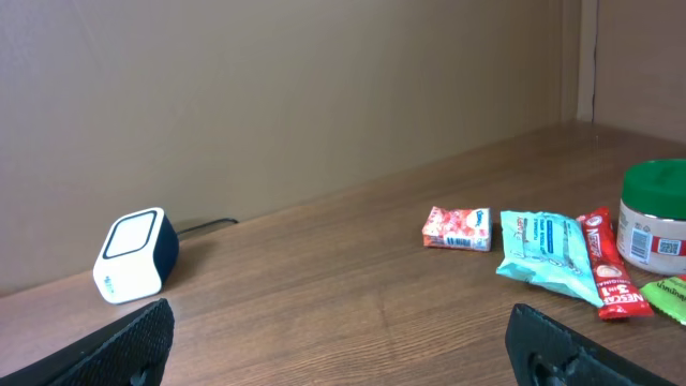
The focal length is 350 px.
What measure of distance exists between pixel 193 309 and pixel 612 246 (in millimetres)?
480

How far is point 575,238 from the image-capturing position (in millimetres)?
349

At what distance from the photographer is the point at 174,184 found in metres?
0.61

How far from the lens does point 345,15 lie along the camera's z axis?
548mm

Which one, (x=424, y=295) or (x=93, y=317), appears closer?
(x=424, y=295)

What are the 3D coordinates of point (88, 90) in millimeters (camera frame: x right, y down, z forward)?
(-387, -156, 530)

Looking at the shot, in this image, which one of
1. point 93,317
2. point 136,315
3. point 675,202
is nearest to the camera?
point 136,315

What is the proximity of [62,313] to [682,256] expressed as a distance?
2.468 feet

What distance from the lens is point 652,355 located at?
0.816 feet

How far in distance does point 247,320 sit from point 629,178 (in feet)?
1.34

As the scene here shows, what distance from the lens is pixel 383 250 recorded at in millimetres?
450

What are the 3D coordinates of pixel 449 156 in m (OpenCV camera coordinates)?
(0.211, -0.069, 0.669)

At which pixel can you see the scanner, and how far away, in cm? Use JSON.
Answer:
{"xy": [134, 255], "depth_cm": 48.4}

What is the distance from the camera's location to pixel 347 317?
0.36 metres

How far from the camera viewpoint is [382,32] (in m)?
0.57

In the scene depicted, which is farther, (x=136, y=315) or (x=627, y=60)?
(x=627, y=60)

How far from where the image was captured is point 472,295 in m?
0.34

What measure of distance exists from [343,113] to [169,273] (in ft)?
1.26
